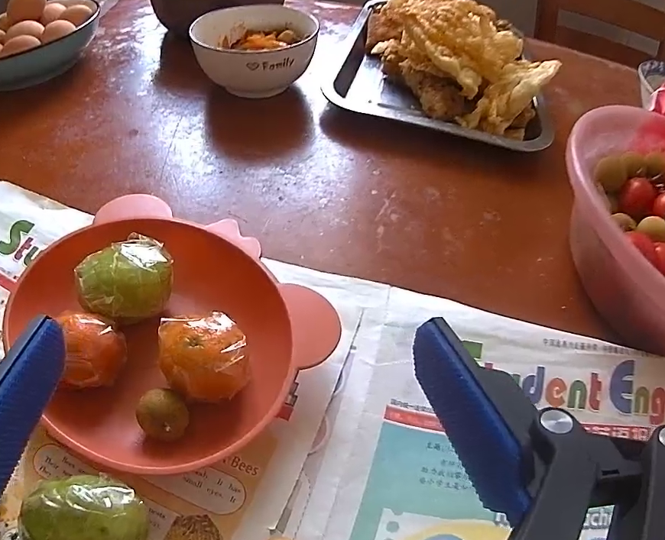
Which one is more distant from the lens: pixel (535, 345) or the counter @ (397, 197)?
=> The counter @ (397, 197) is further away.
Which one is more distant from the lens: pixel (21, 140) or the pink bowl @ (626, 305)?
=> Pixel (21, 140) is further away.
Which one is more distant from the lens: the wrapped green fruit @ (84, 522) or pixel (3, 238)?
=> Pixel (3, 238) is further away.
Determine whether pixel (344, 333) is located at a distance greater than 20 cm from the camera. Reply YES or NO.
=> YES
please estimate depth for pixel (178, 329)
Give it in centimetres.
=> About 19.4 cm.
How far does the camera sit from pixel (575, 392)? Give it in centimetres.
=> Roughly 22.3 cm from the viewpoint.
